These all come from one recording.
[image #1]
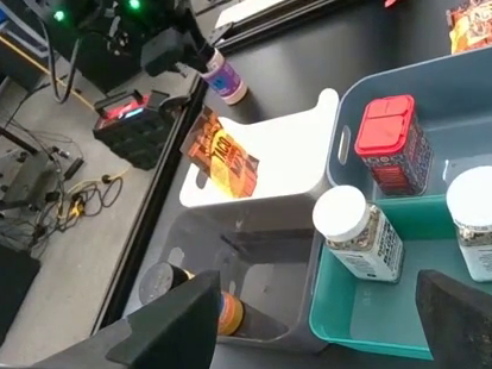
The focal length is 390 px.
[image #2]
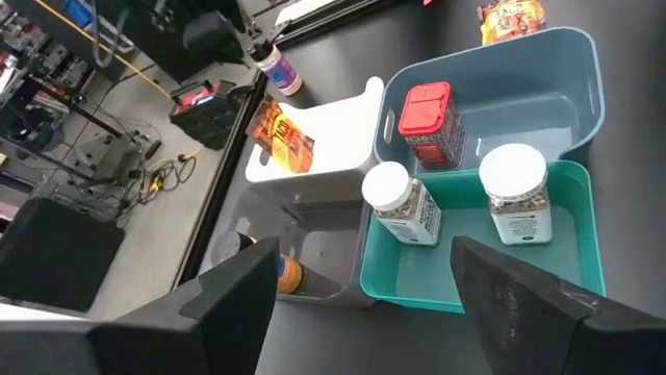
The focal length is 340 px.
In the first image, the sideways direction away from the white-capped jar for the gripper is left.
